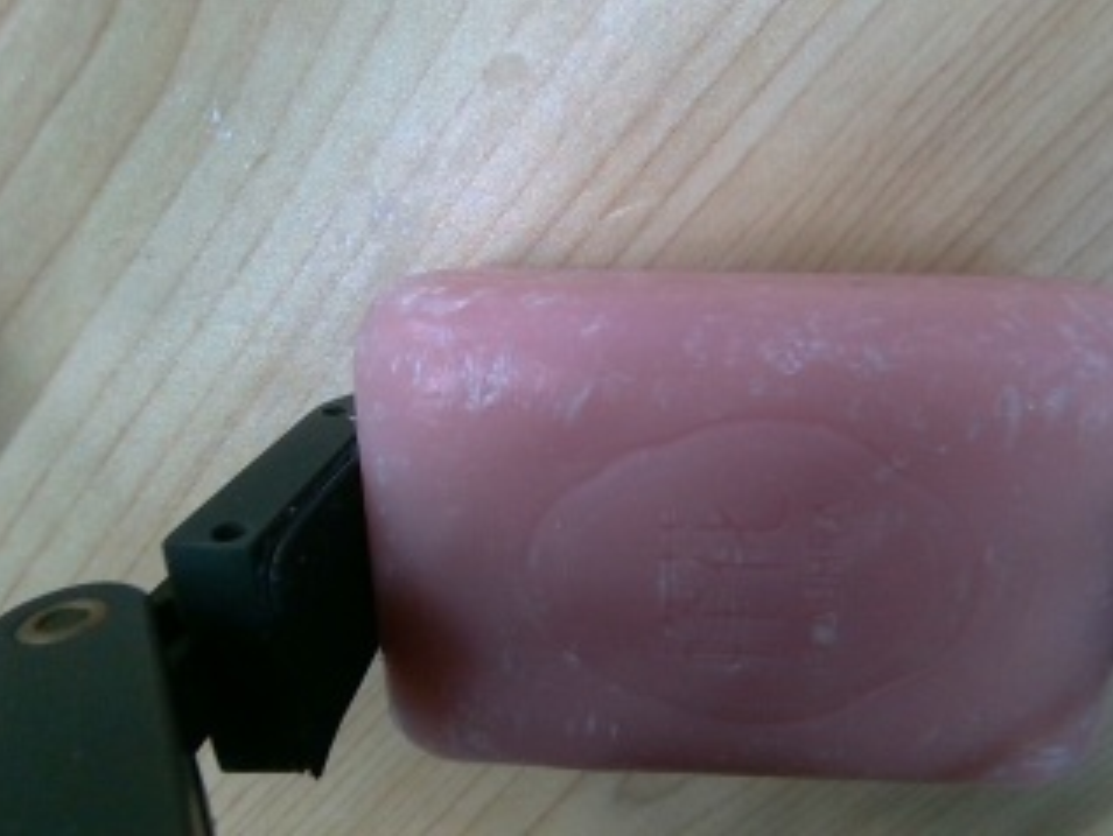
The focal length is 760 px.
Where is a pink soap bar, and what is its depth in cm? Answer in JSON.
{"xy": [761, 498], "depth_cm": 6.2}
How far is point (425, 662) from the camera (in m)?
0.07
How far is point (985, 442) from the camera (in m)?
0.06
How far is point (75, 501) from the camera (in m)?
0.11
